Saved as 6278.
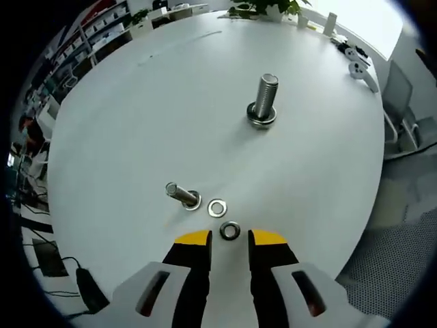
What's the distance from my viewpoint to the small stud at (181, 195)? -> 9.8 cm.
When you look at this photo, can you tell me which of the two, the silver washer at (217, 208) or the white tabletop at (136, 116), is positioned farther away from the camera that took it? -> The white tabletop.
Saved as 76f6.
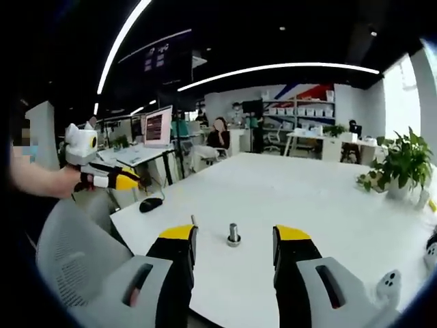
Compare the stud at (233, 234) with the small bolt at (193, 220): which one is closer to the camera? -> The stud.
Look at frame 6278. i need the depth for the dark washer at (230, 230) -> 12.9 cm.
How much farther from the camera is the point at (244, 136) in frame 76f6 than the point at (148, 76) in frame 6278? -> 389.8 cm.
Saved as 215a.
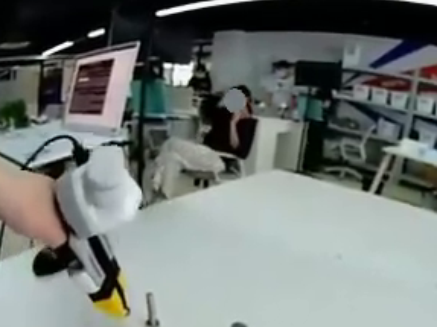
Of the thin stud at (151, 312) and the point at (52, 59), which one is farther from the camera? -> The point at (52, 59).
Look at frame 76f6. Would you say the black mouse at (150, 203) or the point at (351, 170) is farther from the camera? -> The point at (351, 170).
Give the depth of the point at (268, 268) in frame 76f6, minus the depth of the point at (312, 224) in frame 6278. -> 12.4 cm.
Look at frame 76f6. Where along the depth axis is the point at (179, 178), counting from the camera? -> 250.0 cm.
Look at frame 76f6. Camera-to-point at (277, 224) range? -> 39.5 cm.
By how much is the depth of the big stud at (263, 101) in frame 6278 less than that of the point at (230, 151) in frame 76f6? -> 361.4 cm.
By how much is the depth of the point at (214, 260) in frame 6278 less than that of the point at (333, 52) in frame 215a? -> 511.3 cm.
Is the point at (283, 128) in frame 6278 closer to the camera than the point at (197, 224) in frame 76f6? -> Yes.
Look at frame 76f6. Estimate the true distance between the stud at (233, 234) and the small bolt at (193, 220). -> 12.6 cm.
